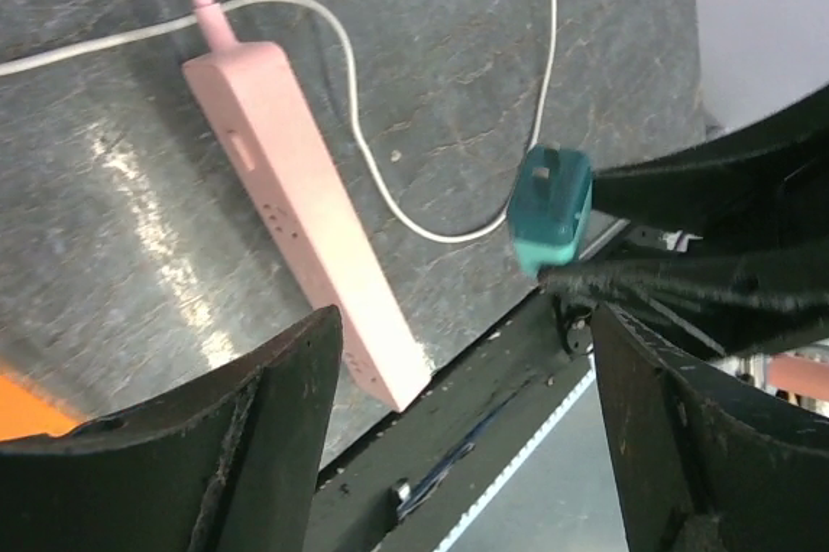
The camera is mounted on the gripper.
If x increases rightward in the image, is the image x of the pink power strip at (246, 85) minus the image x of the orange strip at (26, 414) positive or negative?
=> positive
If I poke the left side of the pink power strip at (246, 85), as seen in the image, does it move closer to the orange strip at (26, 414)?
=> no
